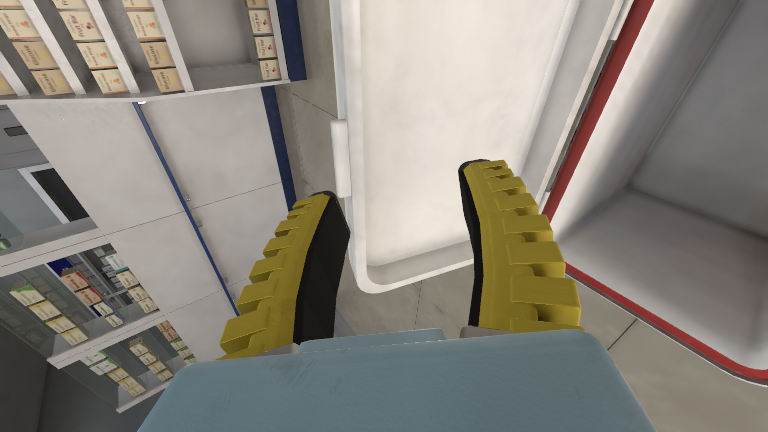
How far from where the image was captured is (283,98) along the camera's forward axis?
1.819m

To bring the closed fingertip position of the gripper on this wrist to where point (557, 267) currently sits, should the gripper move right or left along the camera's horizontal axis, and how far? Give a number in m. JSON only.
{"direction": "right", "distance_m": 0.034}

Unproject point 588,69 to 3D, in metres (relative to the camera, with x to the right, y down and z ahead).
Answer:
(0.200, -0.143, 0.282)

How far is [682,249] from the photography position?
15.54 inches

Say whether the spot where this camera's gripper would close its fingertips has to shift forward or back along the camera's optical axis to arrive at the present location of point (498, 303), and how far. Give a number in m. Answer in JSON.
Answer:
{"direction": "back", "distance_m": 0.076}

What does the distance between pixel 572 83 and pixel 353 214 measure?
0.262 metres

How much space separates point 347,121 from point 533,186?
0.884 ft

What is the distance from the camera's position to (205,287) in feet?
7.493

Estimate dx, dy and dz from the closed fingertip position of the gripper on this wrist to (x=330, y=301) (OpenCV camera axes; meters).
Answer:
(-0.028, 0.037, -0.032)

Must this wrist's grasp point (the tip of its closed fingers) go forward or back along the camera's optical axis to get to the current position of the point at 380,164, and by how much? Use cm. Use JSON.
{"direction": "forward", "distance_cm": 15.8}

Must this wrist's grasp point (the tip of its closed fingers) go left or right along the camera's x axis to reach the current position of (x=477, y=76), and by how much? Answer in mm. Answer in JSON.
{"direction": "right", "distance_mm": 84}

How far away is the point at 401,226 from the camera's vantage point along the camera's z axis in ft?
1.188

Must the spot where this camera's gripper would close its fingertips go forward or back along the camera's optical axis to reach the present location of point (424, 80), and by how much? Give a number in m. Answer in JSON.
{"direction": "forward", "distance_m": 0.124}

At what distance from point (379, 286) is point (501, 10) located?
12.02 inches

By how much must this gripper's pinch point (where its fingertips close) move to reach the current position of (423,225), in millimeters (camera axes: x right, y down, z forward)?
(44, 17, 237)

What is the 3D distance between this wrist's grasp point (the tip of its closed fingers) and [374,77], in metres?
0.156

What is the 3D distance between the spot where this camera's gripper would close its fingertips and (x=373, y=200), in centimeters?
18.3

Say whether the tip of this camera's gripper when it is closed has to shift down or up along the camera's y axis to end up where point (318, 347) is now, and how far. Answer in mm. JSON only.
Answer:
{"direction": "down", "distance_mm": 32}

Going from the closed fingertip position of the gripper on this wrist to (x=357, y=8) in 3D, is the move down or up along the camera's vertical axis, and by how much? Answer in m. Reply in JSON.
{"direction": "up", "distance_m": 0.126}

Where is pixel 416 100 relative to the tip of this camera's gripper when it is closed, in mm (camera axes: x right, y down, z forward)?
(23, -105, 133)
